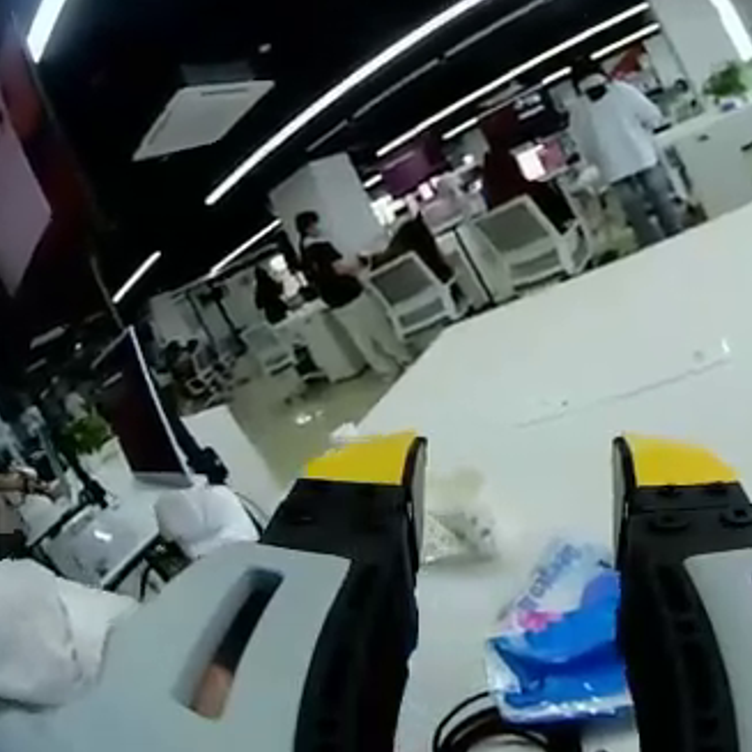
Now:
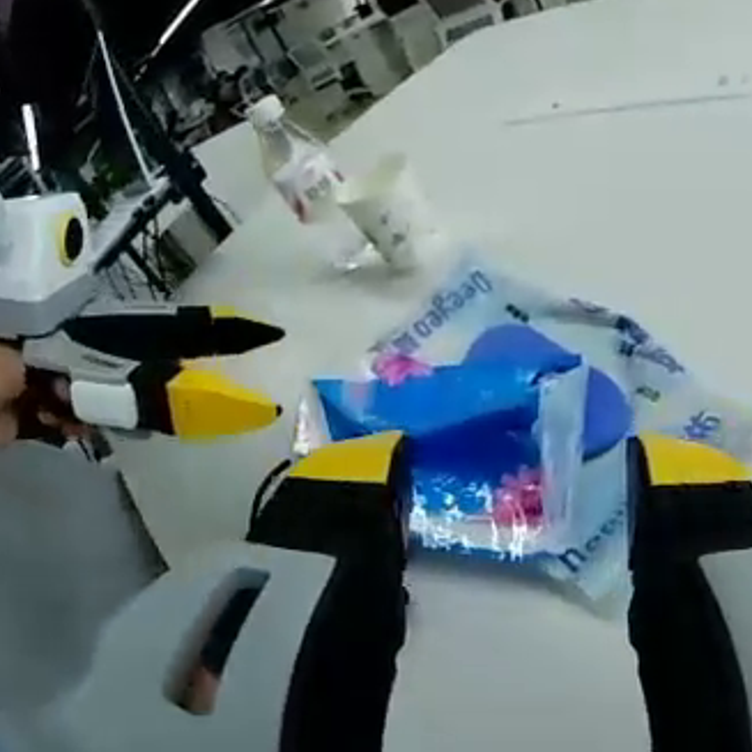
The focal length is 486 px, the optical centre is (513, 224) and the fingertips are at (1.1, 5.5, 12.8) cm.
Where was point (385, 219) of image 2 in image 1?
[474, 521]
